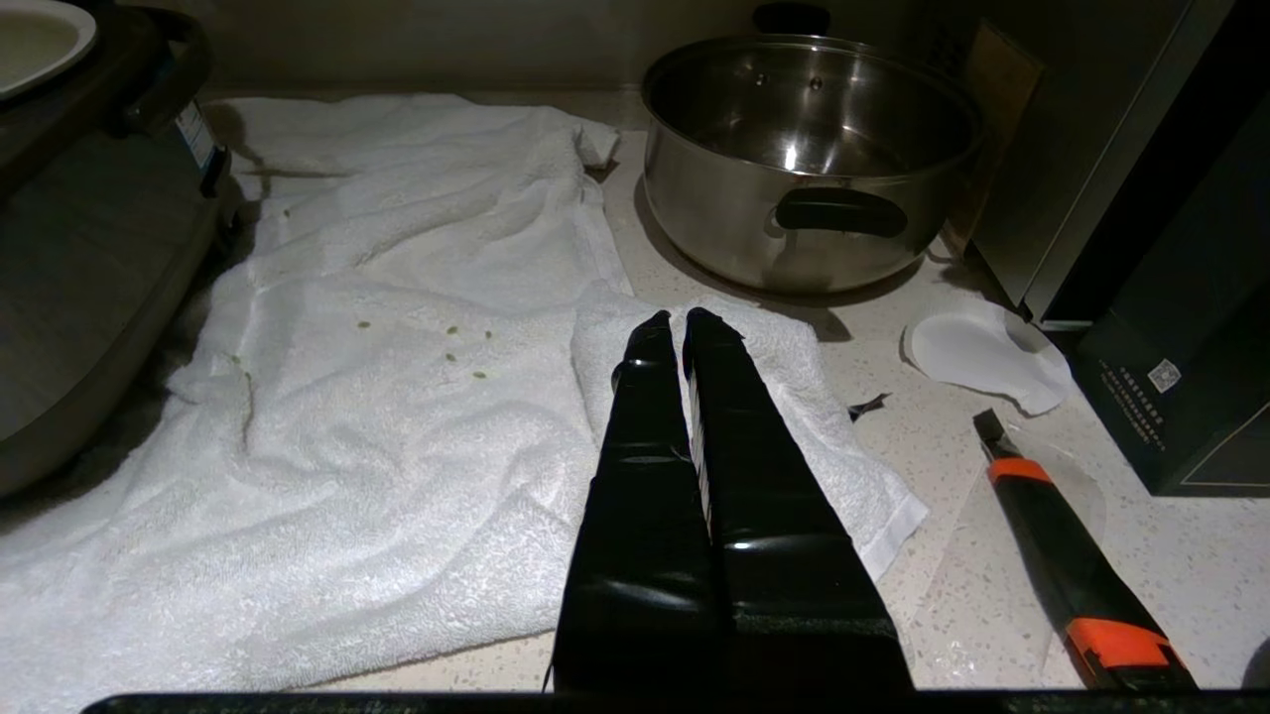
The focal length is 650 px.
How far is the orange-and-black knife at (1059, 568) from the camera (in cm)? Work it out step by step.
Physical size ≈ 3.7 cm
Edge pixels: (1033, 586), (1097, 544)
Size in pixels = √((1097 − 1033)² + (586 − 544)²) = 77 px
Distance = focal length × physical size ÷ size in pixels = 650 × 3.7 ÷ 77 = 31.2 cm
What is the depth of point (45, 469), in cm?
32.9
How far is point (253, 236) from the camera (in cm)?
49.6
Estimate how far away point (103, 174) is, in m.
0.34
